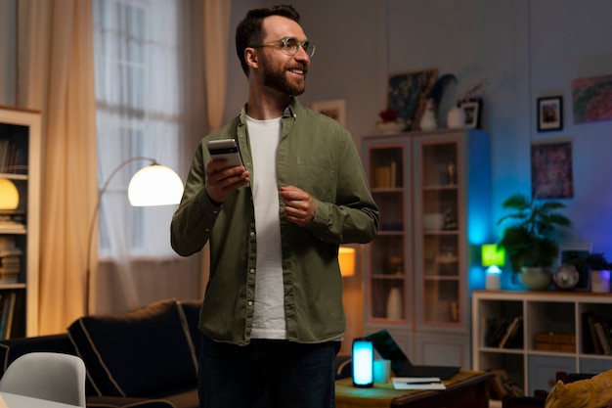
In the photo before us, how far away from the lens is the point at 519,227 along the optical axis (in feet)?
19.6

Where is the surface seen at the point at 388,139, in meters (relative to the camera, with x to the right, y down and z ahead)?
(0.63, -0.49, 6.46)

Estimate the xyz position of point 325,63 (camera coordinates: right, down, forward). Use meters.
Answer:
(0.16, -1.20, 7.26)

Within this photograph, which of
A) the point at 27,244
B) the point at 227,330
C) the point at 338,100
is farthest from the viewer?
the point at 338,100

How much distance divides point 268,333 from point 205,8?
5165 millimetres

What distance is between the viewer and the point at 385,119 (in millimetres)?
6547

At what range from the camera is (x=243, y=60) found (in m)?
2.06

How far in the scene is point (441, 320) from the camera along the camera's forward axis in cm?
616

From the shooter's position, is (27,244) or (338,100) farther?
(338,100)

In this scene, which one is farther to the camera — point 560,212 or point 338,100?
point 338,100

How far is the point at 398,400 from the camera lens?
146 inches

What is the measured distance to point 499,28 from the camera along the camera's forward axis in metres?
6.36

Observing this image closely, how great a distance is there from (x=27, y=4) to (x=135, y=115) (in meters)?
1.14

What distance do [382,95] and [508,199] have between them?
1394 mm

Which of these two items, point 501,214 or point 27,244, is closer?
point 27,244

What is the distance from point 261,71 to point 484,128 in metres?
4.64

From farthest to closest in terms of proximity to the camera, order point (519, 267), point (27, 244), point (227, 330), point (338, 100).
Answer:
1. point (338, 100)
2. point (519, 267)
3. point (27, 244)
4. point (227, 330)

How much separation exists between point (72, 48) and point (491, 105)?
3.04 m

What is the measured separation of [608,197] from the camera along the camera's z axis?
5875 millimetres

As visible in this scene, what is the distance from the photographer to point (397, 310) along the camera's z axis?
6348mm

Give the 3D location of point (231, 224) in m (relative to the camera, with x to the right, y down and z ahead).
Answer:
(-0.17, 0.05, 1.97)

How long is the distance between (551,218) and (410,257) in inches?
41.7

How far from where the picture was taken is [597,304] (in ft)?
18.9
